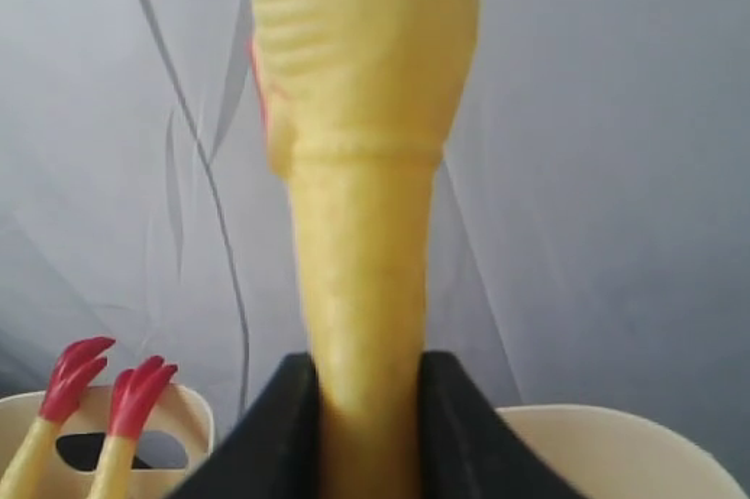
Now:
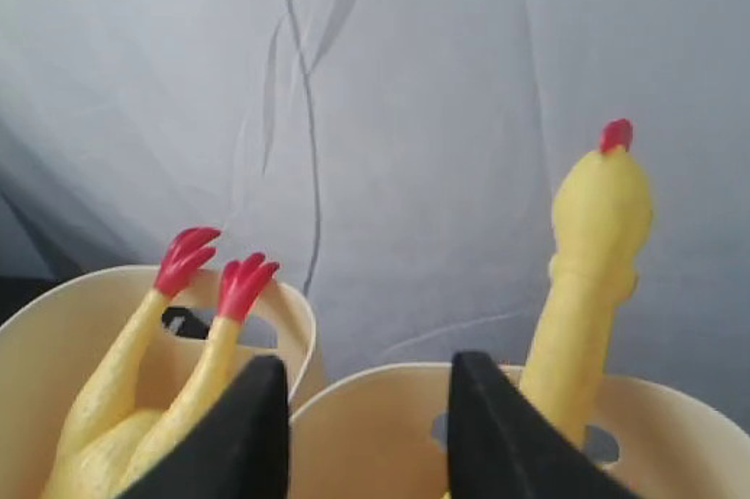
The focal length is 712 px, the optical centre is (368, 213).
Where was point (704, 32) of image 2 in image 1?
[592, 64]
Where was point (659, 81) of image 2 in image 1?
[559, 120]
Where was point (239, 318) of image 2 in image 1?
[133, 435]
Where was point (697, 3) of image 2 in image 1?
[579, 35]
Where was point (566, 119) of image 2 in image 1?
[476, 173]
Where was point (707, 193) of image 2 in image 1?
[633, 230]
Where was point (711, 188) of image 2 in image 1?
[636, 224]
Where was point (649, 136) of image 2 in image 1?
[562, 179]
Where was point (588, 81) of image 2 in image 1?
[490, 130]
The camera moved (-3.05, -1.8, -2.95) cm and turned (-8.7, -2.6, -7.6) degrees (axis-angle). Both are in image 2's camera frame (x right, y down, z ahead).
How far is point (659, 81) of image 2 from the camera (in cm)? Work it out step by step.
In image 1: (559, 120)
Lens distortion: small
Corrected for the turn = (559, 120) rotated by (8.7, 2.6, 7.6) degrees = (619, 35)
Shift in y = 35 - 81 = -46 px
Pixels from centre = 35 - 213 = -178 px
Depth = (focal length * move down - pixels from centre * move ahead) / shift = (712 * (-1.8) - (-178) * (-2.95)) / (-46) = (-1281.6 - 525.1) / (-46) = -1806.7 / (-46) = 39.3 cm
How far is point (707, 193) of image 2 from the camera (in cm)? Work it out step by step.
In image 1: (633, 230)
Lens distortion: small
Corrected for the turn = (633, 230) rotated by (8.7, 2.6, 7.6) degrees = (674, 159)
Shift in y = 159 - 193 = -34 px
Pixels from centre = 159 - 213 = -54 px
Depth = (focal length * move down - pixels from centre * move ahead) / shift = (712 * (-1.8) - (-54) * (-2.95)) / (-34) = (-1281.6 - 159.3) / (-34) = -1440.9 / (-34) = 42.4 cm
